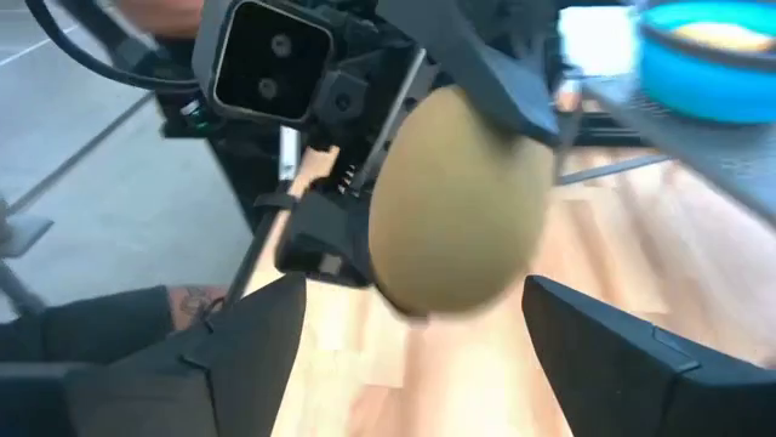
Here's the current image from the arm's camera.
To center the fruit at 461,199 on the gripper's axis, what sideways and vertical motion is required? 0.4 inches to the right / 0.9 inches up
